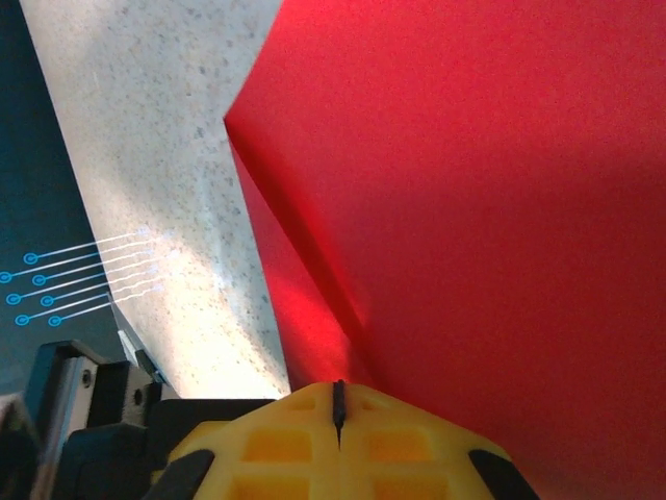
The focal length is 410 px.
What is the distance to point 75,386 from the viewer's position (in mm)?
127

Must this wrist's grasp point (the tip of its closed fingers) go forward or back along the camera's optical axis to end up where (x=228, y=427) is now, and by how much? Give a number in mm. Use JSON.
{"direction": "back", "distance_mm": 23}

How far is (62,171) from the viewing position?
61.6cm

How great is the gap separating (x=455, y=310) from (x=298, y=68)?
0.06 meters

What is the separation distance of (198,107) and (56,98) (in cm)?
46.8

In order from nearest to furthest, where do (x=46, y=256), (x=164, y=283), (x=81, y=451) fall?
(x=81, y=451) → (x=164, y=283) → (x=46, y=256)

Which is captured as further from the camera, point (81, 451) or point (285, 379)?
point (285, 379)

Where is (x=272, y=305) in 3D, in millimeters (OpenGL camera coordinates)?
(-23, -19, -150)

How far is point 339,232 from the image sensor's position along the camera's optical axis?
0.10 meters

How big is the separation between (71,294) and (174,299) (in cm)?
47.9

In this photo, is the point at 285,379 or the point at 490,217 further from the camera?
the point at 285,379

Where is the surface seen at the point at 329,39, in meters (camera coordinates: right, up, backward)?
(-0.001, 0.042, -0.080)

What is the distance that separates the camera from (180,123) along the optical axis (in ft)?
0.61

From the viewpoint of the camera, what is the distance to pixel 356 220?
88 millimetres

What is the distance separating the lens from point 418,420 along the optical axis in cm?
7.2

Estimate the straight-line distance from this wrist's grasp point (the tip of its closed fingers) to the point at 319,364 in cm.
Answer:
3.6

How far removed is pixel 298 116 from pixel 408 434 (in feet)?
0.23

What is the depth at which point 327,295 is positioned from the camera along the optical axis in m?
0.11

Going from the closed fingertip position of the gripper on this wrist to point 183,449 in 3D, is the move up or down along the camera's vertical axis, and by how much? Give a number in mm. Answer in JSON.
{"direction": "down", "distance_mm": 18}

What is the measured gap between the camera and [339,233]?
0.10 meters

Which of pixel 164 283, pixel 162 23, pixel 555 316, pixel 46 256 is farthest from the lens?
pixel 46 256

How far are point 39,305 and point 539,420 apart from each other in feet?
2.51

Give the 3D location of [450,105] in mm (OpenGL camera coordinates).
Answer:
(18, 23, -63)

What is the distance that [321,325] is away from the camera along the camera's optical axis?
0.397 feet

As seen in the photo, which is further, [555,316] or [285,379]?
[285,379]

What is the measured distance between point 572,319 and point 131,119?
268mm

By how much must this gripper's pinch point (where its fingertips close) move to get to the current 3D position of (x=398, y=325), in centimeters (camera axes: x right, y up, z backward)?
(1.3, 1.9, 0.3)
